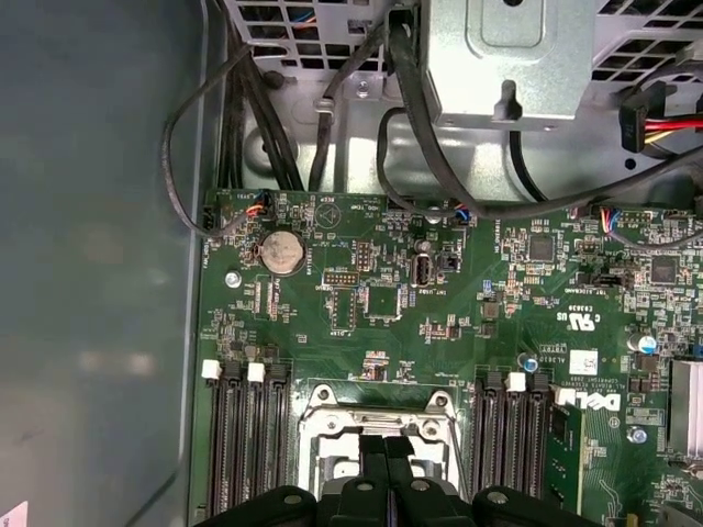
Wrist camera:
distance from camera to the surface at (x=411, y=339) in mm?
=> The z-distance from the camera to the surface at (x=411, y=339) is 207 mm.
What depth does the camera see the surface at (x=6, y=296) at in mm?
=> The estimated depth of the surface at (x=6, y=296) from the camera is 100 mm.
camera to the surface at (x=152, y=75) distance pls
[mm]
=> The camera sees the surface at (x=152, y=75) at a depth of 160 mm.
